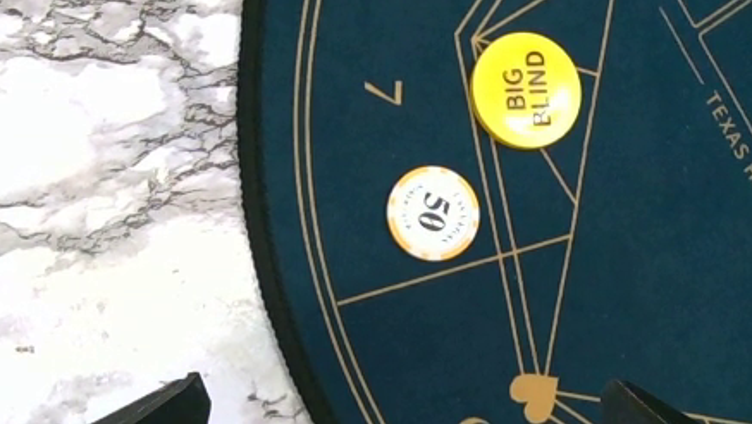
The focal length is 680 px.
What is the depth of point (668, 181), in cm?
31.6
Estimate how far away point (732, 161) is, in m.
0.324
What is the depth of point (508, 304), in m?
0.298
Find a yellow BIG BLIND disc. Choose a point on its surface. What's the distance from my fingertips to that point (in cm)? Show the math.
Where the fingertips would meet: pixel (401, 397), depth ≈ 14.9 cm
Yellow BIG BLIND disc: pixel (527, 90), depth ≈ 29.5 cm
Ahead = object depth - fingertip depth = 29.5 - 14.9 = 14.6 cm
Right of the fingertips ≈ 4.8 cm
Down from the fingertips ≈ -11.6 cm
Straight-line distance = √(ahead² + right² + down²) = √(14.6² + 4.8² + (-11.6)²) = 19.3 cm
